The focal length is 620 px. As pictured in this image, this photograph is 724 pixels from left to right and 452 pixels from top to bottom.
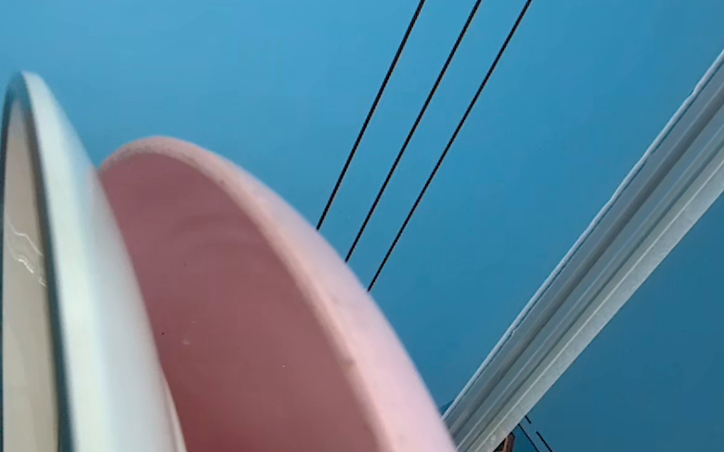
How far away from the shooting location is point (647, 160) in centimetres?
56.5

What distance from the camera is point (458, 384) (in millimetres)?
668

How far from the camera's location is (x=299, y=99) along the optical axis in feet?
1.286

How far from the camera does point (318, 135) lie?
413mm

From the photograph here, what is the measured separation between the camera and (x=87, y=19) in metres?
0.306

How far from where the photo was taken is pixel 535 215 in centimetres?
55.8

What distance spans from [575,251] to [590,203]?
4.5 centimetres

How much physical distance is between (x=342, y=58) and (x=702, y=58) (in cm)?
28.3

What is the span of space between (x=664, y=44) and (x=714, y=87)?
60mm

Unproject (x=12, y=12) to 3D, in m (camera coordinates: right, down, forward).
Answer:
(-0.169, -0.098, 0.286)

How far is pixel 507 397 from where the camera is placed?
65.2 cm

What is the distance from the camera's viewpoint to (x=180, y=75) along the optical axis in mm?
347

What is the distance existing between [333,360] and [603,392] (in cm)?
57.9

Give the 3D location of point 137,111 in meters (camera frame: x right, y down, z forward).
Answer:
(-0.128, -0.061, 0.345)

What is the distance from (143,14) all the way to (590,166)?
1.218 ft

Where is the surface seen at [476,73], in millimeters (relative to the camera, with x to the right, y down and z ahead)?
(67, -89, 445)

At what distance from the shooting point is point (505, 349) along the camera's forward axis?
64.9 cm
